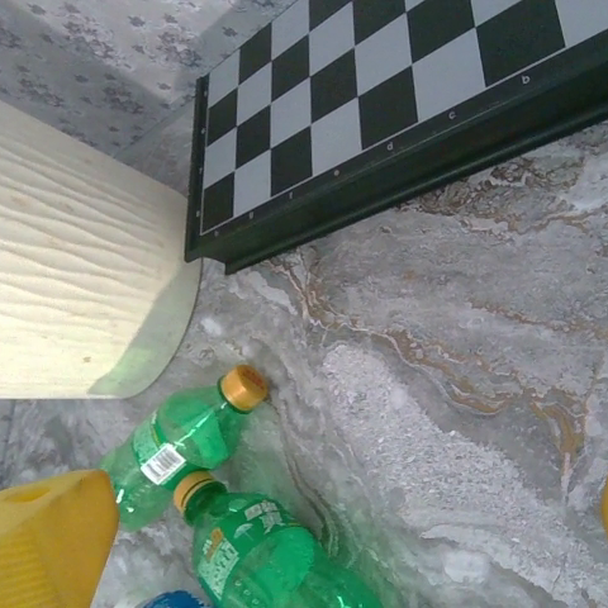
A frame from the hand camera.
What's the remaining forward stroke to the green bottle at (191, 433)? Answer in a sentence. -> I'd say 19.5 cm.
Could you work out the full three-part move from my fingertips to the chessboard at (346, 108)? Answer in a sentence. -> Travel 0.5 cm to the left, 5.1 cm up and 26.4 cm forward.
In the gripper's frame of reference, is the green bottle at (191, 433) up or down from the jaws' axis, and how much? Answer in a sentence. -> The gripper's vertical error to the green bottle at (191, 433), expressed in its own frame, is 14.9 cm down.
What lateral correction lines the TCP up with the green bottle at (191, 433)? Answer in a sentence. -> That's 11.0 cm to the left.
